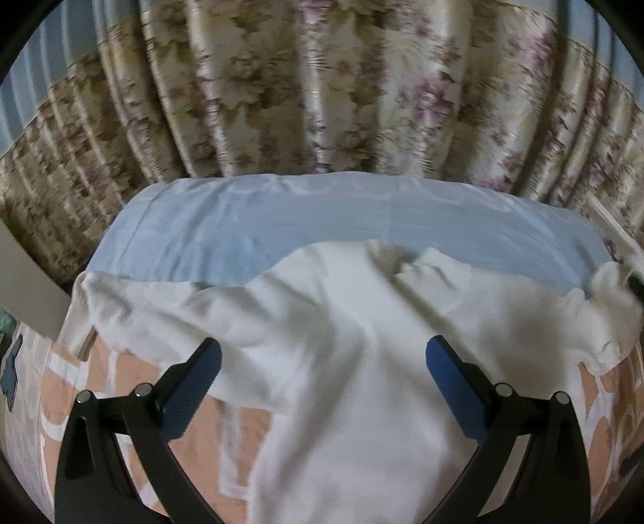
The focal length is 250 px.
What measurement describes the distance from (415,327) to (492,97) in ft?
1.780

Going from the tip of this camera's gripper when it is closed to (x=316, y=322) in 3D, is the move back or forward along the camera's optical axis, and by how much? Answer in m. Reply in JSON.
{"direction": "forward", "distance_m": 0.075}

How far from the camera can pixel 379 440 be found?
0.156m

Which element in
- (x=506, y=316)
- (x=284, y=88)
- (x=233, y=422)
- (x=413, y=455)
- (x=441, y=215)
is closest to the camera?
(x=413, y=455)

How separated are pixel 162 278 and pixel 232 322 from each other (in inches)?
5.74

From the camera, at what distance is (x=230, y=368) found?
0.185 m

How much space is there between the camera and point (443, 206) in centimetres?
32.3

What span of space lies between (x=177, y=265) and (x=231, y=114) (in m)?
0.341

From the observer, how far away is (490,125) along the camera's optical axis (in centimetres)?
40.0

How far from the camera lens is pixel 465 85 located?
36.3cm

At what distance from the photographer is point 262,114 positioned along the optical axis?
483 mm

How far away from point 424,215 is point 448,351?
0.261 meters

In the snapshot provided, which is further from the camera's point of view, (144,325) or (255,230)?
(255,230)

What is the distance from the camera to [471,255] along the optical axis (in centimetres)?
26.9

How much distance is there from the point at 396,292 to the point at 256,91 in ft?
1.662

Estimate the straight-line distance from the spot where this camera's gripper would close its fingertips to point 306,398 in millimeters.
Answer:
74

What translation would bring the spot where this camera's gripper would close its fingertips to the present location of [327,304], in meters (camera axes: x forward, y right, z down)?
(0.090, 0.005, 0.001)

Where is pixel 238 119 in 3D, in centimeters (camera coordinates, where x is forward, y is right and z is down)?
(43.5, -17.6, -30.3)

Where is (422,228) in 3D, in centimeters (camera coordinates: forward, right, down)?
(29.8, 12.9, -4.6)

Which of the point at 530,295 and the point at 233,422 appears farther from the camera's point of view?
the point at 530,295

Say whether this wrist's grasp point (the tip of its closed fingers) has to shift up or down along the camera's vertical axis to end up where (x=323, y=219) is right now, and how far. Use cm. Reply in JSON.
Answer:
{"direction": "up", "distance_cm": 9.1}

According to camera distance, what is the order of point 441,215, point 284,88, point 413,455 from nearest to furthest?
1. point 413,455
2. point 441,215
3. point 284,88

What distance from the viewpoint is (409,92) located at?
15.18 inches

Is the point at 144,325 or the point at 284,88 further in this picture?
the point at 284,88

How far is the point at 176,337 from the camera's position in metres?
0.196

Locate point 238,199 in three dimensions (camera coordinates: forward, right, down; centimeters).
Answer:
(34.1, -12.4, -9.6)

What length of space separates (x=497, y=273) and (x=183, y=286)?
363 millimetres
